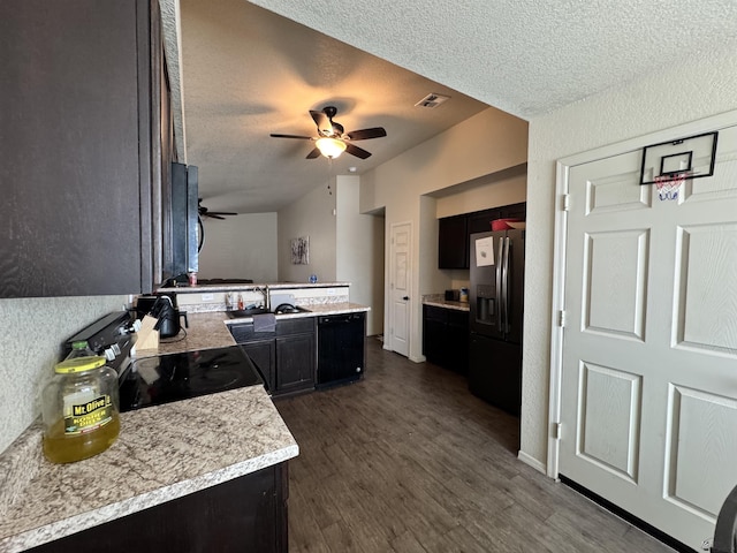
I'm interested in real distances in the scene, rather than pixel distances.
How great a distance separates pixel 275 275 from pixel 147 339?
7.47m

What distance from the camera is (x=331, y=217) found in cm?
553

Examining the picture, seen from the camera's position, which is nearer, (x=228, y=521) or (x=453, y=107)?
(x=228, y=521)

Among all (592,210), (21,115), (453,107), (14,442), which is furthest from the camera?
(453,107)

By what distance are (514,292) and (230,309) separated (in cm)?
281

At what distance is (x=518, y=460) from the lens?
211cm

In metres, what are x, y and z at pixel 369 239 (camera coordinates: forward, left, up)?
(5.55, -0.01, 0.68)

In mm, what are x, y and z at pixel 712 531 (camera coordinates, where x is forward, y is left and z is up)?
(1390, -1560, -1158)

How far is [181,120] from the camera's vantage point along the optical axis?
1.76 meters

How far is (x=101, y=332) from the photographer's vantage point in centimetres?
117

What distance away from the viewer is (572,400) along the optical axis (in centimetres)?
185

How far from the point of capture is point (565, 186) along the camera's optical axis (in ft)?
6.02

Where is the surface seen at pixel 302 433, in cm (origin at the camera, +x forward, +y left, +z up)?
(244, 53, -125)

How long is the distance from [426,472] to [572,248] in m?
1.67

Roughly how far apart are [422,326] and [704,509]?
297cm

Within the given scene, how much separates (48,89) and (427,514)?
2.16m

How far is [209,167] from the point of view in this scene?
14.5ft

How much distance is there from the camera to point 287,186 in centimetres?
572

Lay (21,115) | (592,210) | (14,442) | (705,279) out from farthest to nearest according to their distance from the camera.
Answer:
(592,210), (705,279), (14,442), (21,115)

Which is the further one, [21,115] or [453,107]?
[453,107]

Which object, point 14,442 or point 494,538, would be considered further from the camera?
point 494,538

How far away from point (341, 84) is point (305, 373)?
268cm

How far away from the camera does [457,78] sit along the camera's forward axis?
158 cm
